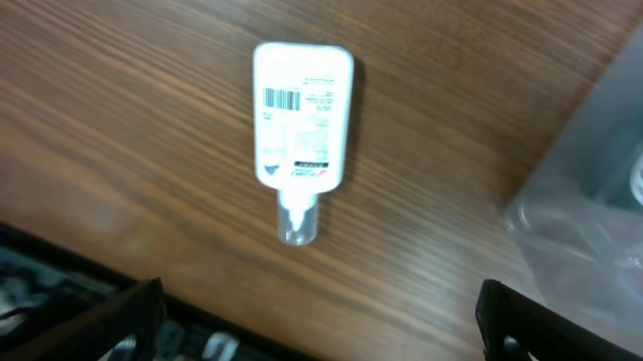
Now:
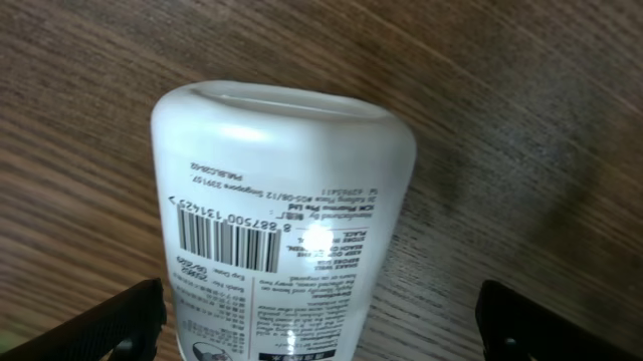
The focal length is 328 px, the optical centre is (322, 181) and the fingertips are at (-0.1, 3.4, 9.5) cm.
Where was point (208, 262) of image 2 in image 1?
[272, 109]
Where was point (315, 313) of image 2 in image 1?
[317, 135]
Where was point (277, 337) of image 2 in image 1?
[302, 149]
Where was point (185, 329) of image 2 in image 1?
[262, 153]
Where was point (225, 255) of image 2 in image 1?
[279, 104]
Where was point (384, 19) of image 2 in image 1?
[341, 14]
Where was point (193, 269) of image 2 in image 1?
[266, 115]
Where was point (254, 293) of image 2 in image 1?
[291, 123]
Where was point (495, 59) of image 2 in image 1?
[389, 26]
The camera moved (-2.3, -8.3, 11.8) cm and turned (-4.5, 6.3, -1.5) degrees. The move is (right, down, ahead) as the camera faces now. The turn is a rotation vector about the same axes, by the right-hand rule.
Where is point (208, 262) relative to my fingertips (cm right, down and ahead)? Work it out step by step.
Match in image 1: (272, 109)
Lens distortion: small
Corrected for the turn = (272, 109) rotated by (4.5, -6.3, 1.5) degrees = (235, 78)
Disparity in y = 78 - 262 = -184 px
Pixels from centre = 78 - 181 = -103 px
Depth = (focal length · move down - pixels from centre · move ahead) / disparity = (328 · (-8.3) - (-103) · 11.8) / (-184) = (-2722.4 - (-1215.4)) / (-184) = -1507 / (-184) = 8.2 cm
Right of the camera = (x - centre x) · depth / focal length = (208 - 322) · 8.2 / 328 = -2.8 cm
Down from the camera = (y - centre y) · depth / focal length = (262 - 181) · 8.2 / 328 = 2.0 cm
Offset = (right, down, depth) - fingertips = (-2.8, 2.0, 8.2) - (-0.1, 3.4, 9.5) = (-2.7, -1.4, -1.3) cm
If I closed now, would that point be between the fingertips? maybe
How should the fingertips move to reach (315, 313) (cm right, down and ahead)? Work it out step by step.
Match in image 1: (317, 135)
Lens distortion: small
Corrected for the turn = (317, 135) rotated by (4.5, -6.3, 1.5) degrees = (282, 107)
Disparity in y = 107 - 313 = -206 px
Pixels from centre = 107 - 181 = -74 px
Depth = (focal length · move down - pixels from centre · move ahead) / disparity = (328 · (-8.3) - (-74) · 11.8) / (-206) = (-2722.4 - (-873.2)) / (-206) = -1849.2 / (-206) = 9.0 cm
Right of the camera = (x - centre x) · depth / focal length = (315 - 322) · 9.0 / 328 = -0.2 cm
Down from the camera = (y - centre y) · depth / focal length = (313 - 181) · 9.0 / 328 = 3.6 cm
Offset = (right, down, depth) - fingertips = (-0.2, 3.6, 9.0) - (-0.1, 3.4, 9.5) = (-0.1, 0.2, -0.5) cm
If I closed now, would that point be between the fingertips? yes
